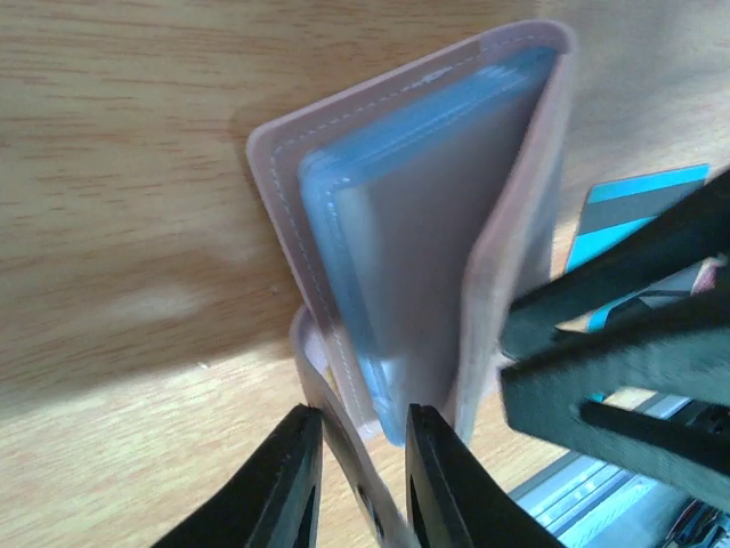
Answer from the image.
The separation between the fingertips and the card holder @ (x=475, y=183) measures 6.0 centimeters.
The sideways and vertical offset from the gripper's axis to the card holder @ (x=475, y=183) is 2.5 centimeters to the right and 4.5 centimeters up.
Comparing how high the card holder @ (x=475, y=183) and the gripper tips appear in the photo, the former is higher.
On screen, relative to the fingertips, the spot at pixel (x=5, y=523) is lower.
